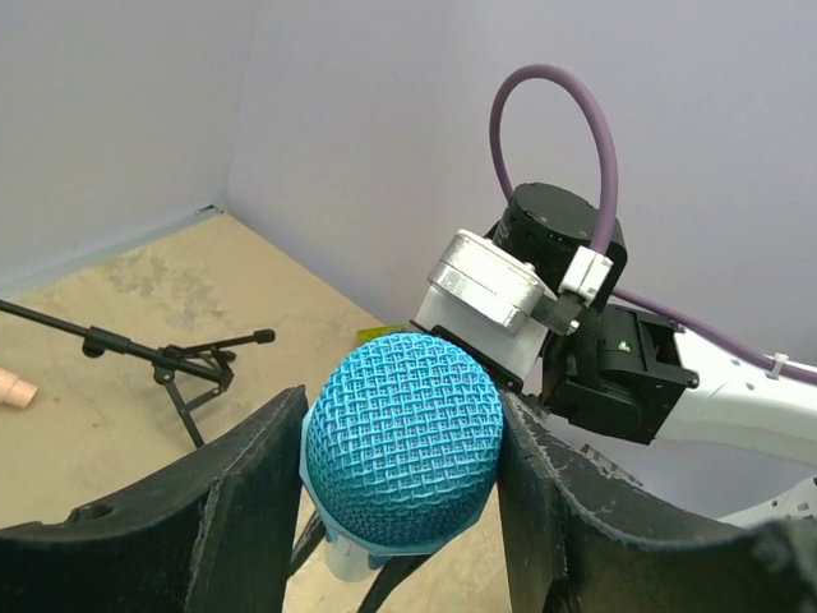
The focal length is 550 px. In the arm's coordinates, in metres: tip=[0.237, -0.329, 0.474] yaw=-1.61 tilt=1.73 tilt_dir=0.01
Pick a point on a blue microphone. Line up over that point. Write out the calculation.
Blue microphone: at (404, 420)
Spot straight below the gripper: (400, 401)
Gap right in the picture ≈ -0.004 m
Gap up in the picture ≈ -0.021 m
Picture right, in the arm's axes = (cos(yaw), sin(yaw)) = (cos(-1.61), sin(-1.61)) = (-0.039, -0.999)
Picture up, in the arm's axes = (-sin(yaw), cos(yaw)) = (0.999, -0.039)
Move = gap right · picture right + gap up · picture up = -0.004 · (-0.039, -0.999) + (-0.021) · (0.999, -0.039) = (-0.021, 0.005) m
New position = tip + move = (0.237, -0.329) + (-0.021, 0.005) = (0.216, -0.324) m
Length of the move = √((-0.021)² + 0.005²) = 0.022 m
Lined up to begin with (within 0.02 m)? 0.022 ≥ 0.02, so no
